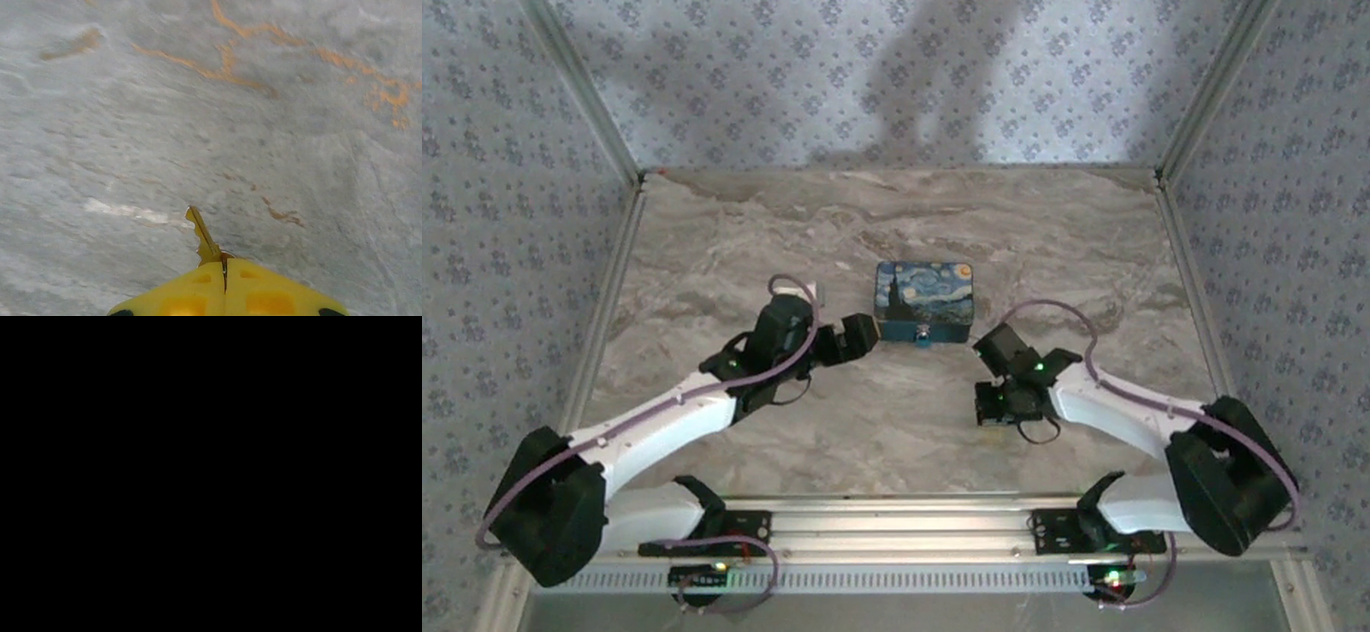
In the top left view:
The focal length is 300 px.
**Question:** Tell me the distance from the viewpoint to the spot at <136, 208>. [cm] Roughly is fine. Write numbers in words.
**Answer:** eleven centimetres

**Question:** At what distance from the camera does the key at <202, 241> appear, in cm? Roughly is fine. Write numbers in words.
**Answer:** eleven centimetres

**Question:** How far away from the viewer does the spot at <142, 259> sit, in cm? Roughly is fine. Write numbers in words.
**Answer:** eleven centimetres

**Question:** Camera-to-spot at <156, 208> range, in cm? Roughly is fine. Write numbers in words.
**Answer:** eleven centimetres

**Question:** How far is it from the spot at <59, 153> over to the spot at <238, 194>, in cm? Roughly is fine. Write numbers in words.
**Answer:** seven centimetres

